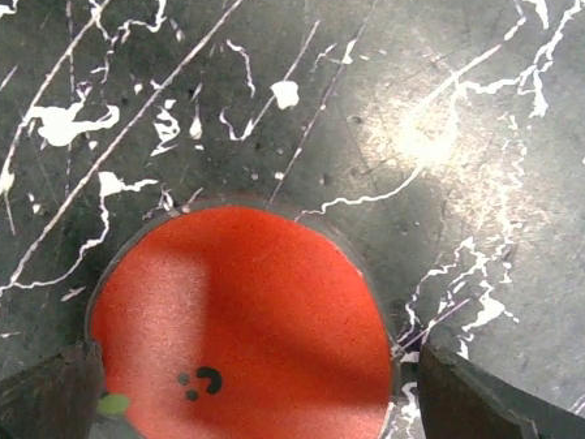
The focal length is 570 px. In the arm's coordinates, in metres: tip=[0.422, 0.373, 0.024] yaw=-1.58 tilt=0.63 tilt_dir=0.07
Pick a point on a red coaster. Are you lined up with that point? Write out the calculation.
Red coaster: pixel (240, 331)
Where the gripper would land if lowered straight down: (256, 352)
Gap right in the image ≈ -0.004 m
Gap up in the image ≈ 0.006 m
Image right, in the arm's axes = (cos(yaw), sin(yaw)) = (cos(-1.58), sin(-1.58)) = (-0.009, -1.000)
Image up, in the arm's axes = (-sin(yaw), cos(yaw)) = (1.000, -0.009)
Move = gap right · image right + gap up · image up = -0.004 · (-0.009, -1.000) + 0.006 · (1.000, -0.009) = (0.006, 0.004) m
New position = tip + move = (0.422, 0.373) + (0.006, 0.004) = (0.428, 0.377) m
Length of the move = √(0.006² + 0.004²) = 0.007 m
Lined up (within 0.02 m)? 0.007 < 0.02, so yes
